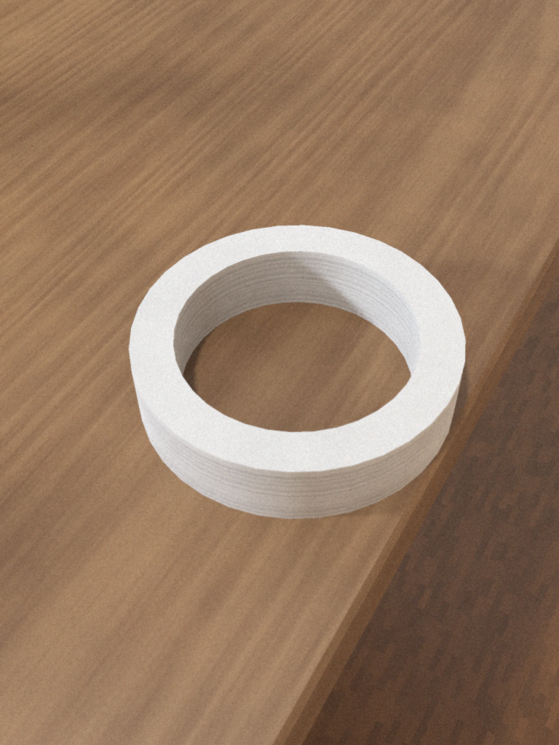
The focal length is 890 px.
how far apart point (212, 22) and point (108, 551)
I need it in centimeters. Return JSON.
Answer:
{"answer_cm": 30.0}
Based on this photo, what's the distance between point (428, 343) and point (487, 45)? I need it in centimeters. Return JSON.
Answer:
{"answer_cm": 22.6}
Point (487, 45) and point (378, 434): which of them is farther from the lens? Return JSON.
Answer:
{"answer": "point (487, 45)"}
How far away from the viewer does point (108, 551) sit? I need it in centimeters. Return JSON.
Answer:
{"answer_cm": 25.1}
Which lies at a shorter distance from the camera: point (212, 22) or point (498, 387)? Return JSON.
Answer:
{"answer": "point (212, 22)"}
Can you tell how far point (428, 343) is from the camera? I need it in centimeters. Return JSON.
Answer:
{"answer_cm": 26.9}
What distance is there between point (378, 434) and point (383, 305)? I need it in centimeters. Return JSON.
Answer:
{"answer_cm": 6.5}
